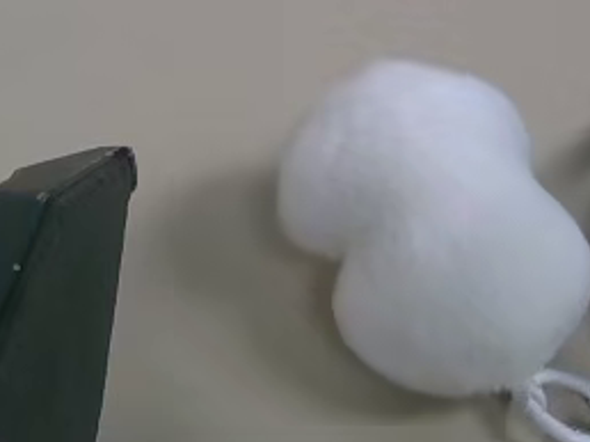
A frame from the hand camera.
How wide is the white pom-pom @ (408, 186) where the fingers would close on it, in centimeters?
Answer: approximately 4 cm
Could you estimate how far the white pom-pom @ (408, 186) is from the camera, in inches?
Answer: approximately 6 in
